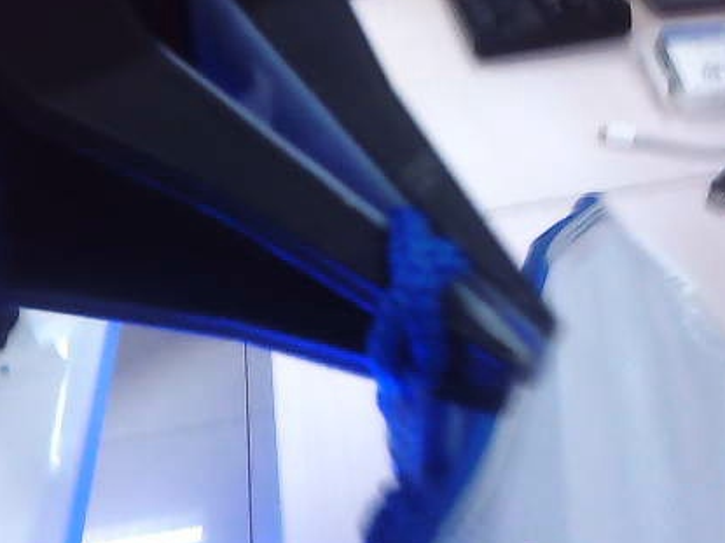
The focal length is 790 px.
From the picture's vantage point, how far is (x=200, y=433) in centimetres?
45.1

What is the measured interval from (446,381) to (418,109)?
0.577 meters

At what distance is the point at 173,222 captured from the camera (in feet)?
0.370

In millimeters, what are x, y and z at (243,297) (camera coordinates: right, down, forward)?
(-15, 3, 102)

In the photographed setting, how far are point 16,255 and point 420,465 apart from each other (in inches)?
2.75

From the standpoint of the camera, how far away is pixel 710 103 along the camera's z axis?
1.931 feet

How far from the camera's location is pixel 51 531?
397 millimetres

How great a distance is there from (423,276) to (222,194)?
0.077ft

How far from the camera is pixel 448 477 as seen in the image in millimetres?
101

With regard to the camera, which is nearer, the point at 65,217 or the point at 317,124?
the point at 317,124

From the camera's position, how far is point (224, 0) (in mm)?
102

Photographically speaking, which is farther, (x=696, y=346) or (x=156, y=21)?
(x=696, y=346)

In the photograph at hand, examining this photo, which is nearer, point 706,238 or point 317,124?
point 317,124

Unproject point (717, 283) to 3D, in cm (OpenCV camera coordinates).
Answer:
(20.9, 0.7, 46.8)

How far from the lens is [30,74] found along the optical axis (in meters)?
0.089

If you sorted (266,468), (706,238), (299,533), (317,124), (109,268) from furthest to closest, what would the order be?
(706,238)
(266,468)
(299,533)
(109,268)
(317,124)

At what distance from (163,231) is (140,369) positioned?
398mm

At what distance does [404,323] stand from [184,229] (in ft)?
0.143

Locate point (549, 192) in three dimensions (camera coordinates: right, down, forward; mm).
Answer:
(129, -54, 547)

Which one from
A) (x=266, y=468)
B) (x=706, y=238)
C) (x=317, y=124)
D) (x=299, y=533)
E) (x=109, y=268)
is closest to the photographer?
(x=317, y=124)

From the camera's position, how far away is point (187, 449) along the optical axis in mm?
445

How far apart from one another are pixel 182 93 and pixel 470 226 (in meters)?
0.036

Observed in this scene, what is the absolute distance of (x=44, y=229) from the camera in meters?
0.124
